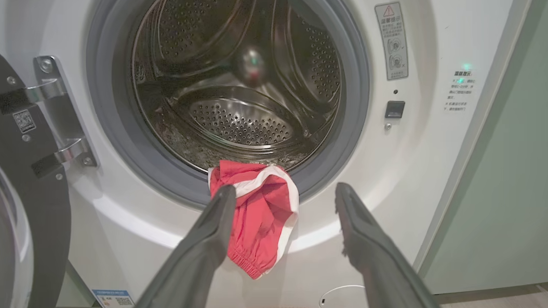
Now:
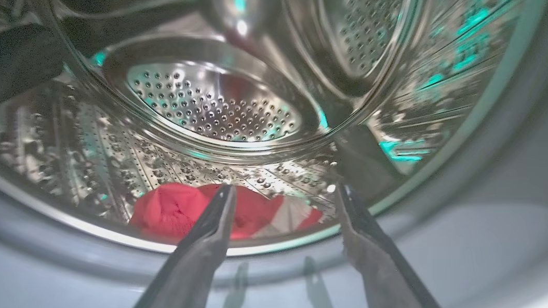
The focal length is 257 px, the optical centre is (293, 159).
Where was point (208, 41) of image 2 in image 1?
[234, 87]
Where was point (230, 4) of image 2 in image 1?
[248, 67]
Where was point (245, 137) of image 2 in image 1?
[258, 142]
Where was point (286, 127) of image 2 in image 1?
[284, 135]
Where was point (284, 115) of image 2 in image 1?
[282, 127]
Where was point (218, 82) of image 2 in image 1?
[241, 109]
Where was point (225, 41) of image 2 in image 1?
[244, 86]
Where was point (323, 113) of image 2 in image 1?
[305, 125]
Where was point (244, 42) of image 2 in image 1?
[256, 86]
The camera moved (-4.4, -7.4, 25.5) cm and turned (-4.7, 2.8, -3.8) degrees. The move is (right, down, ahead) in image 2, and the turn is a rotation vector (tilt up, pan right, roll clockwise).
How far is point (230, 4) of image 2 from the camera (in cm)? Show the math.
In image 1: (248, 67)
Lens distortion: small
Without the rotation = (248, 67) rotated by (4.7, -2.8, 3.8) degrees = (240, 38)
Parallax in y = 38 − 4 = 34 px
Pixels from centre = 38 − 159 = -121 px
Depth = (focal length × move down − pixels from centre × move ahead) / parallax = (257 × (-7.4) − (-121) × 25.5) / 34 = (-1901.8 − (-3085.5)) / 34 = 1183.7 / 34 = 34.8 cm
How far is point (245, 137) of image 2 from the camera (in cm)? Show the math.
In image 1: (258, 142)
Lens distortion: small
Without the rotation = (258, 142) rotated by (4.7, -2.8, 3.8) degrees = (247, 118)
Parallax in y = 118 − 137 = -19 px
Pixels from centre = 118 − 159 = -41 px
Depth = (focal length × move down − pixels from centre × move ahead) / parallax = (257 × (-7.4) − (-41) × 25.5) / (-19) = (-1901.8 − (-1045.5)) / (-19) = -856.3 / (-19) = 45.1 cm
